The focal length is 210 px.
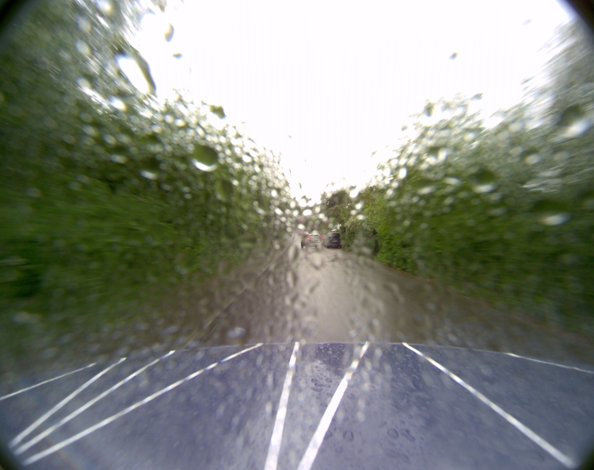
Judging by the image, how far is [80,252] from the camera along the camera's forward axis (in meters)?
2.74

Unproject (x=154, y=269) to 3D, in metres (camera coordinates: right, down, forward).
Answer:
(-3.60, 0.82, 5.22)

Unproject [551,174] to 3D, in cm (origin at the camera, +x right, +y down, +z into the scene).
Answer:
(428, -105, 353)

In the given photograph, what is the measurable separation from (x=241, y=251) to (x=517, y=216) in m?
10.7

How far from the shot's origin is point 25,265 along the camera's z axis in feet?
8.37

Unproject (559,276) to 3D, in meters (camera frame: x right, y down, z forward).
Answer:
(3.90, 0.58, 3.11)

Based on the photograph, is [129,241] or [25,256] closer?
[25,256]

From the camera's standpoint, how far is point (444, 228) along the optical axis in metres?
5.47

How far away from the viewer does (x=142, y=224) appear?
12.6ft

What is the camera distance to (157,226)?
5.00 meters

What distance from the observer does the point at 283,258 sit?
49.4ft

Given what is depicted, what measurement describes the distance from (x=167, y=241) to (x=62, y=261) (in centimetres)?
199

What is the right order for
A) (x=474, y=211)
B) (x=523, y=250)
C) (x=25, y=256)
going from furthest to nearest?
(x=474, y=211)
(x=523, y=250)
(x=25, y=256)

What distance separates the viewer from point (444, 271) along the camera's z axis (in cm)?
571

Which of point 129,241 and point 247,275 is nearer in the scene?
point 129,241

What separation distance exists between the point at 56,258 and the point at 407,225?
9.17 metres

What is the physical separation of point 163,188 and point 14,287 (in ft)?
11.6

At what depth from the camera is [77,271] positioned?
121 inches

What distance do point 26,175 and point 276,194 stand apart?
47.7ft

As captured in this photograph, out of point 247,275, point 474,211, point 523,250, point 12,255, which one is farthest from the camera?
point 247,275

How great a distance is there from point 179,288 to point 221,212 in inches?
142

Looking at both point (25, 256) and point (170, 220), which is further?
point (170, 220)

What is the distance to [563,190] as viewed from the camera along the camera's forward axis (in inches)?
115
